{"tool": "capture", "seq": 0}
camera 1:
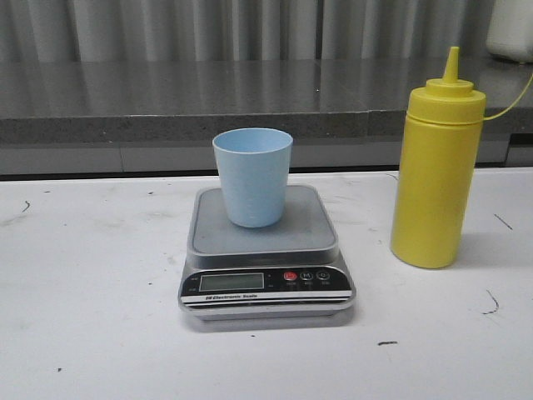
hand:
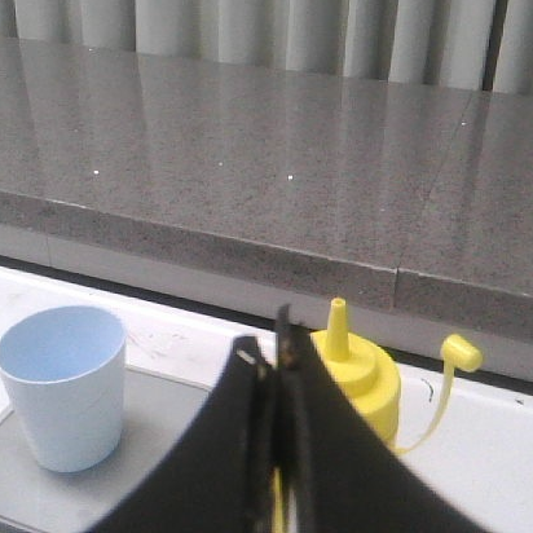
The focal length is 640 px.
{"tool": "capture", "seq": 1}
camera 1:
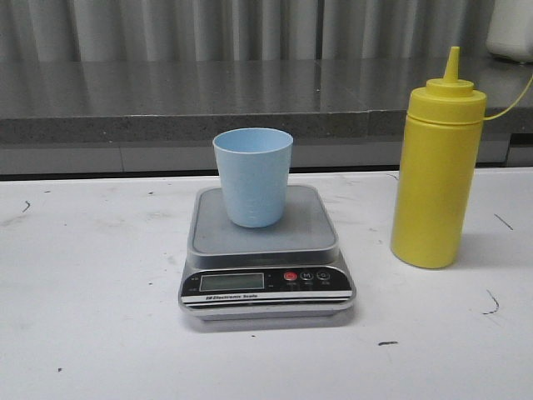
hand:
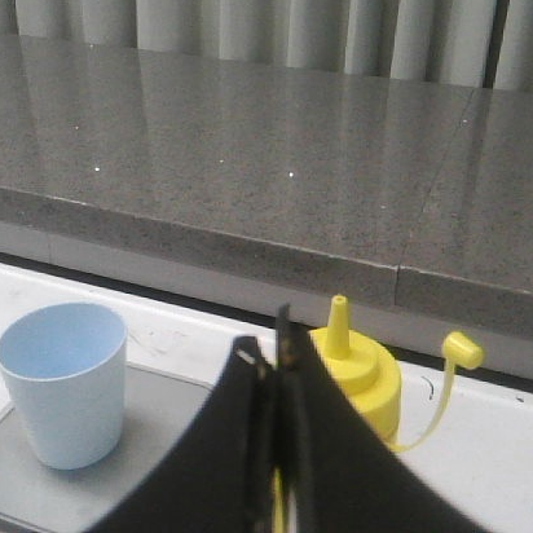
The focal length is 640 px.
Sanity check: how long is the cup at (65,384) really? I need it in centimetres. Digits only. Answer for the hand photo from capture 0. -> 10.1
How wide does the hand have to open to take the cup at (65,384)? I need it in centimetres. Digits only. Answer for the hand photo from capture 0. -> 6.7
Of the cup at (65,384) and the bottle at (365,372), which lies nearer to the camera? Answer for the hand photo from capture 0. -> bottle
